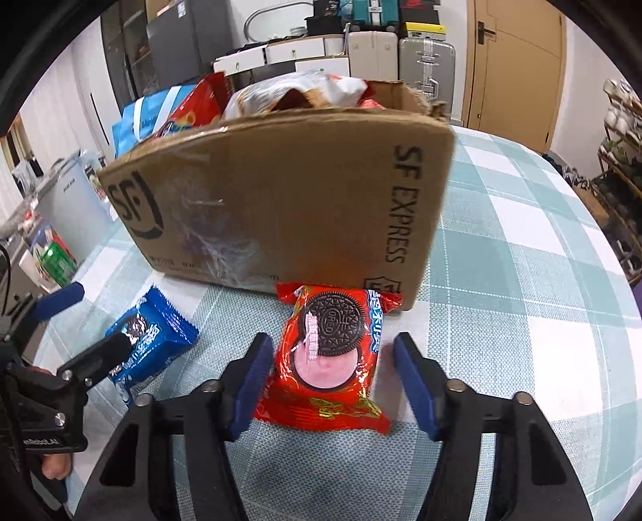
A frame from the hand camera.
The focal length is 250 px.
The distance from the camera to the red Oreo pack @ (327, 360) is 0.100 metres.
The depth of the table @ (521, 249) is 0.166 metres.
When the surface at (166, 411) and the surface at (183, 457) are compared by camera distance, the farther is the surface at (183, 457).
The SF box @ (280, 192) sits 0.087 metres from the camera.
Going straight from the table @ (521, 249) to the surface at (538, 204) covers 0.113 metres.
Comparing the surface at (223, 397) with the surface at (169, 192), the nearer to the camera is the surface at (223, 397).
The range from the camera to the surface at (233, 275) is 0.141 metres.
